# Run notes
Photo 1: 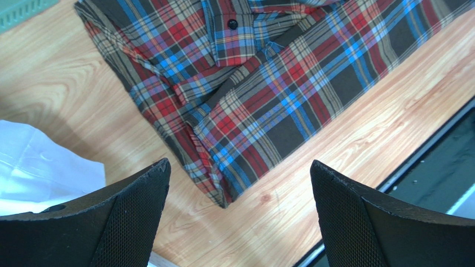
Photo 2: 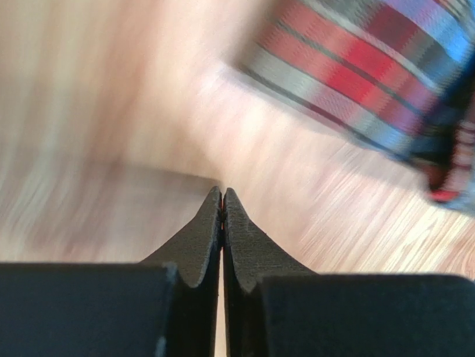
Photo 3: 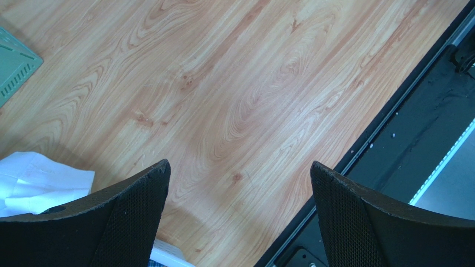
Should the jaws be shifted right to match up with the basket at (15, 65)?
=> Nope
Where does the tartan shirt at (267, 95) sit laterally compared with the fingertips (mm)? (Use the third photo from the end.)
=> 34 mm to the right
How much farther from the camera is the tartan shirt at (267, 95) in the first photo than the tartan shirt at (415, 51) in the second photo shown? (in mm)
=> 182 mm
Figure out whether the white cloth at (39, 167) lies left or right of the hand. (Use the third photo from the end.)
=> Left
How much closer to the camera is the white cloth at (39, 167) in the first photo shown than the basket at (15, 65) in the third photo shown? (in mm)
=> 130 mm
